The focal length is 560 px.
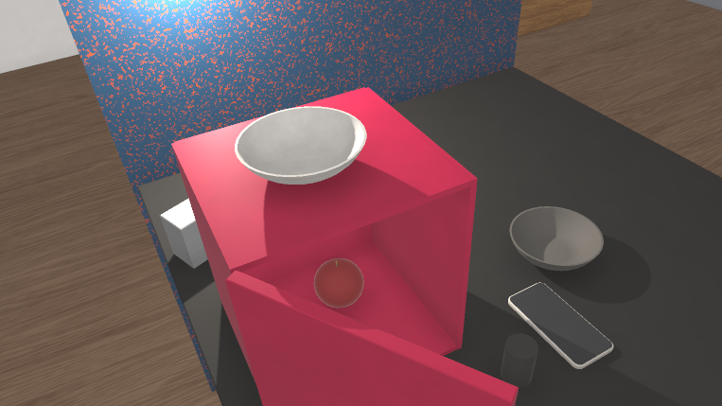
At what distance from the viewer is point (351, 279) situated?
0.78m

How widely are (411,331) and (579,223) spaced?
0.34 m

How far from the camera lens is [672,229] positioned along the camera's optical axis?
0.92 meters

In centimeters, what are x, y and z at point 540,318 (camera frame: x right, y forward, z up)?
(25.1, 78.1, -16.1)

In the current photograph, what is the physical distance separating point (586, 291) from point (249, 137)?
53.9 centimetres

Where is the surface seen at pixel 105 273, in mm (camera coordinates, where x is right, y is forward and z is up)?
(-894, 1952, -245)

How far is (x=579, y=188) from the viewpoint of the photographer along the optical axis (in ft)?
3.34

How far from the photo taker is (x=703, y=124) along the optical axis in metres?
2.49

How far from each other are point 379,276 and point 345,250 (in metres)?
0.08

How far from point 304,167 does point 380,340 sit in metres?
0.24

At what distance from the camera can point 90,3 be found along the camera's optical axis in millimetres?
910

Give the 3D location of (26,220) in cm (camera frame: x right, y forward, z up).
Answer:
(-133.0, 221.8, -6.8)

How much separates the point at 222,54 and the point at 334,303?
549 mm

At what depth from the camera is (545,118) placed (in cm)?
121.8

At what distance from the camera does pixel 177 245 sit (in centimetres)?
90.5

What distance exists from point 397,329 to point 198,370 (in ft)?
3.37

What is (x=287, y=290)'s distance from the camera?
0.85 m

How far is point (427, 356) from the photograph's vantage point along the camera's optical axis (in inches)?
16.31
